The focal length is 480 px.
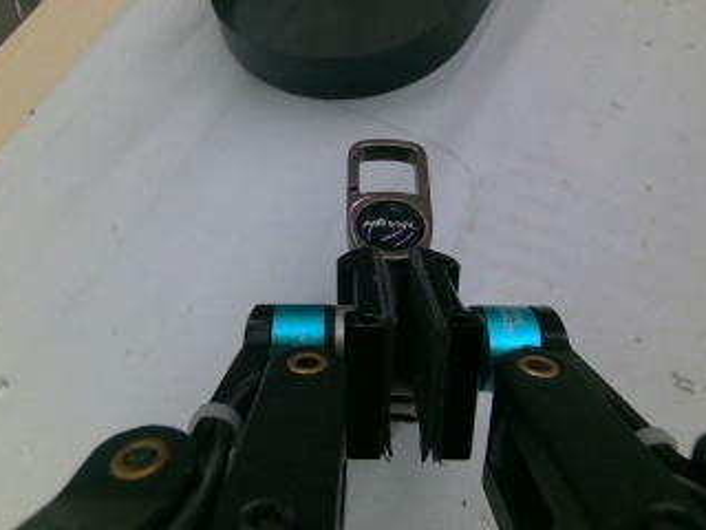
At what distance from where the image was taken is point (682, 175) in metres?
0.213

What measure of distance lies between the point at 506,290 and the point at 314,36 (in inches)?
6.61

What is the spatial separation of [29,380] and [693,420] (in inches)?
10.68

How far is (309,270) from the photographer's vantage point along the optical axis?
0.699 ft

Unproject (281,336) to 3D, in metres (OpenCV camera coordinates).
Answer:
(-0.013, 0.013, 0.084)

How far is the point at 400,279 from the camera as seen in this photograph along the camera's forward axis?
0.116 meters

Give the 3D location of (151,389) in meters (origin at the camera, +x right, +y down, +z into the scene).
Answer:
(-0.086, 0.053, 0.201)

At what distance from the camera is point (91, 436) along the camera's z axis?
7.77 inches

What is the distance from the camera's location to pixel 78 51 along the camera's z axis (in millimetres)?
299

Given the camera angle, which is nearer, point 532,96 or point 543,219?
point 543,219

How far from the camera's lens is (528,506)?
0.068 meters

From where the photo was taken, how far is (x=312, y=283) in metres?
0.211

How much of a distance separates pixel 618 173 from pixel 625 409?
0.588 feet

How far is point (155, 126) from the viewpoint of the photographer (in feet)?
0.815

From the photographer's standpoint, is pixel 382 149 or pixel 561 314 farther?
pixel 561 314

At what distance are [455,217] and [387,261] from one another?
0.102 meters

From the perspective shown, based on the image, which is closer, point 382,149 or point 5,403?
point 382,149

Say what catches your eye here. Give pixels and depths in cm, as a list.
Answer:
- metal keychain clip (387, 199): 15.2 cm
